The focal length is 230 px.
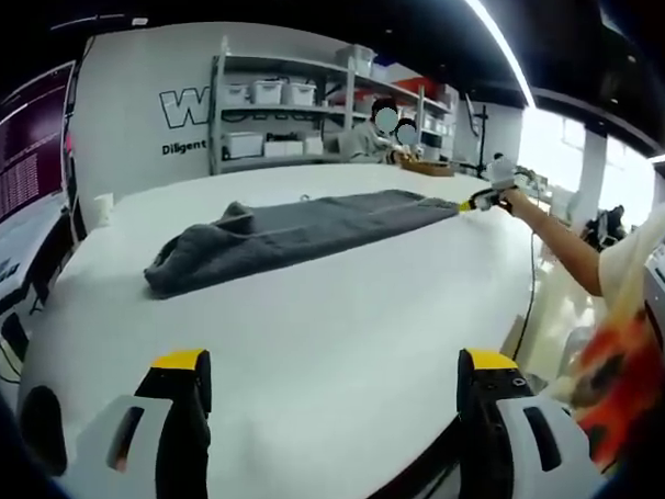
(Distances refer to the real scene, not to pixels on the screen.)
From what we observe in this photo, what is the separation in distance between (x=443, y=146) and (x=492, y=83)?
211.1cm

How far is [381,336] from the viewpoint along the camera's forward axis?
205mm

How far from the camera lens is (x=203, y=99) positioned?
6.247 feet

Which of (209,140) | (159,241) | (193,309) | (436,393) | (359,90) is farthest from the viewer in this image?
(359,90)

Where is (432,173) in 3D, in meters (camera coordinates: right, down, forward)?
(0.607, -0.458, 1.264)

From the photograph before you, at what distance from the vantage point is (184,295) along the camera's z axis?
9.20 inches

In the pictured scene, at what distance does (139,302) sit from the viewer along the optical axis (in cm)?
20.8

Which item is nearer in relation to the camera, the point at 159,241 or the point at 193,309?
the point at 193,309

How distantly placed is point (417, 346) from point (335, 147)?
3.160 meters

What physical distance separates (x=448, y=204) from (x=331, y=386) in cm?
58.7

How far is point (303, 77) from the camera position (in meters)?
2.446

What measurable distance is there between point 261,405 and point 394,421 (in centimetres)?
9.6

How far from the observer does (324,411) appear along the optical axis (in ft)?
0.446

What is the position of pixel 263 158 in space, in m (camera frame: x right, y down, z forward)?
(-0.714, -0.949, 2.223)

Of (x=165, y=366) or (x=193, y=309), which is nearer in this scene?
(x=165, y=366)

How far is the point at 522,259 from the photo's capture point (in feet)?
1.178

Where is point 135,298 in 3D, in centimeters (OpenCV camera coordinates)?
(-24.9, 6.2, 21.1)

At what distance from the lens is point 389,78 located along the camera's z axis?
3.267m

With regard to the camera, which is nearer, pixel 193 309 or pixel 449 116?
pixel 193 309

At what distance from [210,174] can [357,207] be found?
2.466m

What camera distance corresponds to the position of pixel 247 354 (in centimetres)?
17.6

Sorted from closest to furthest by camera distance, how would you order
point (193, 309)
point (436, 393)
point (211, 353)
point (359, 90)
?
point (436, 393) → point (211, 353) → point (193, 309) → point (359, 90)

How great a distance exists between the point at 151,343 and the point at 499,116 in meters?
6.854
